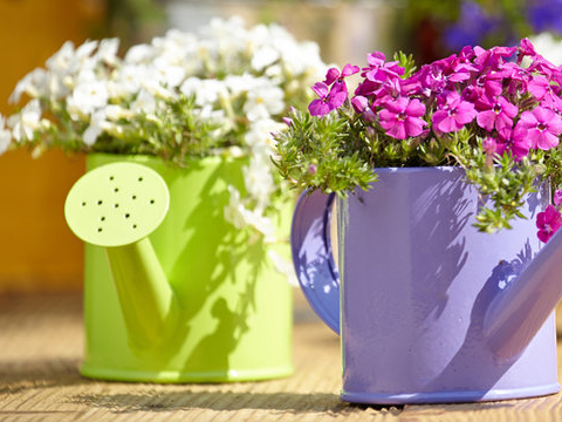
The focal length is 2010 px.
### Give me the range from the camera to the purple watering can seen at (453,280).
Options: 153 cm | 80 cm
80 cm

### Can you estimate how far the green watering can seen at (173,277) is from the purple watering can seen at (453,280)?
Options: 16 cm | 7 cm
16 cm

